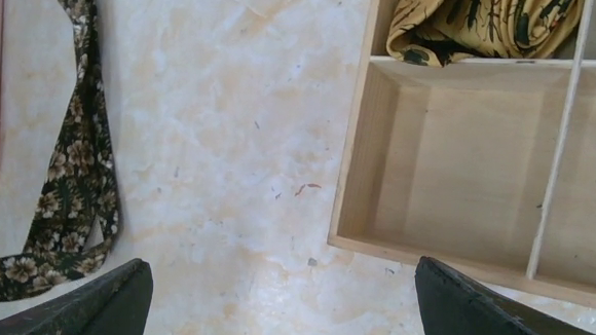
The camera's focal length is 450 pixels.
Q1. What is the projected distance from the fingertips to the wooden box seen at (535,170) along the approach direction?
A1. 10.2 cm

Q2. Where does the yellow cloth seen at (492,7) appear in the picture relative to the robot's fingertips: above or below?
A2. Above

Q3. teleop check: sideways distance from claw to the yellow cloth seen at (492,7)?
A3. 10.4 cm right

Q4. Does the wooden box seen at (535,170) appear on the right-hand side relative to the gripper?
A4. Yep

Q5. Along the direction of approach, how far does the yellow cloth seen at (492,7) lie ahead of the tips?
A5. 13.9 cm

